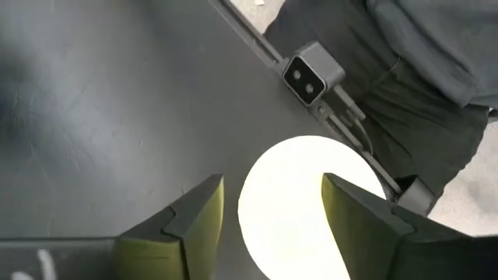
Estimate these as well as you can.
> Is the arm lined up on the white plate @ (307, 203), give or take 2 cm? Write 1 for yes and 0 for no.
0
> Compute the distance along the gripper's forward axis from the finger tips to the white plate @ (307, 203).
Roughly 2.2 cm ahead of the tips.
